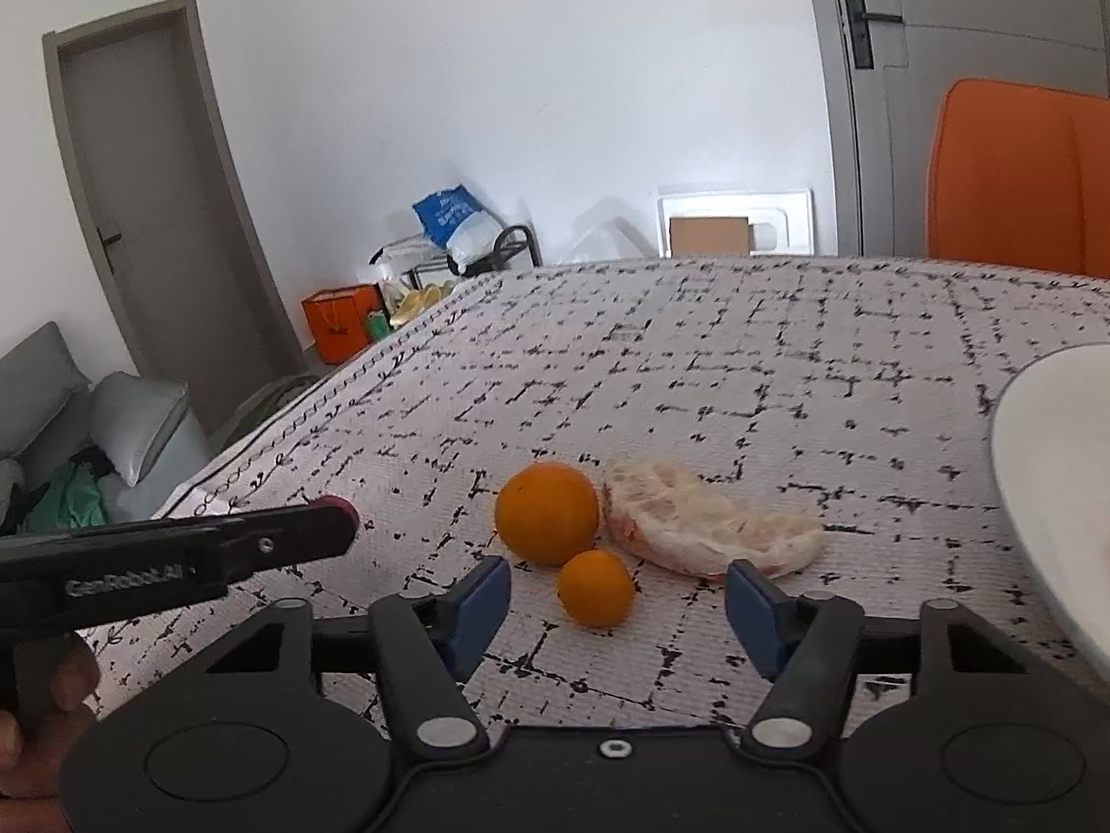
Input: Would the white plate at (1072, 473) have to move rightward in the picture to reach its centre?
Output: no
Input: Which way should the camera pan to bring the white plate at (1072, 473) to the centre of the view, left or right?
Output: right
